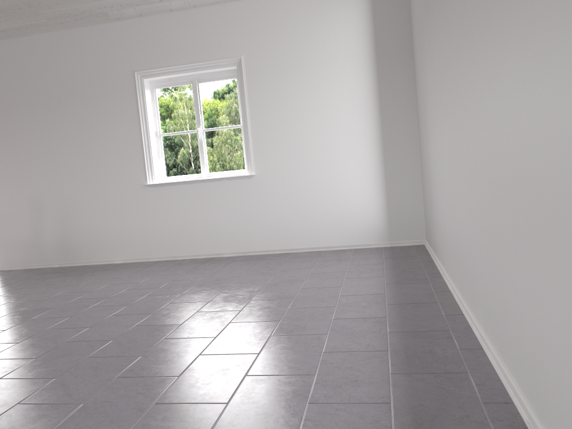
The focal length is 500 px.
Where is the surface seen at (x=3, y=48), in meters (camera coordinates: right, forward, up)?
(-3.22, 5.63, 1.88)

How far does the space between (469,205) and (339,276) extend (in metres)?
1.69

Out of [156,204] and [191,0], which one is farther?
[156,204]

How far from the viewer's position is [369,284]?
3.55 metres

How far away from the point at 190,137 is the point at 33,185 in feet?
6.35

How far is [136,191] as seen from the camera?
5.51 meters

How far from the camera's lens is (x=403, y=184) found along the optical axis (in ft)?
16.3

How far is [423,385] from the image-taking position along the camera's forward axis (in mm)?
1875

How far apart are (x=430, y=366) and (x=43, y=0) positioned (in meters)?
5.24

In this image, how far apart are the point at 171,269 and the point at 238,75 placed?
2.13m

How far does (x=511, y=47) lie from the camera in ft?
4.80

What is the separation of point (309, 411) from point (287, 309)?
136 cm

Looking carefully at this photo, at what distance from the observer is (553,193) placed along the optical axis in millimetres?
1197

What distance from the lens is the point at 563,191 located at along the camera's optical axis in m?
1.13

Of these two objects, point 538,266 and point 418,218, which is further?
point 418,218

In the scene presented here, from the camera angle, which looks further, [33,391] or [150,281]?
[150,281]

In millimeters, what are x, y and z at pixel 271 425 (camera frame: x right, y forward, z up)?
(-48, 1685, -717)

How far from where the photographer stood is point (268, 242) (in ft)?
17.3

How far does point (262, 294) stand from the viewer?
3.55 metres

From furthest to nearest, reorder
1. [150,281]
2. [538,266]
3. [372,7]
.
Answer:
[372,7]
[150,281]
[538,266]

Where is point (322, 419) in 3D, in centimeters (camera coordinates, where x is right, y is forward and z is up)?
(13, 169, -70)

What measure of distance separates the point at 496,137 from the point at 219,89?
4.13 m

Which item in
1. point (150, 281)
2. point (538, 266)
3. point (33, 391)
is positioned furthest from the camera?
point (150, 281)
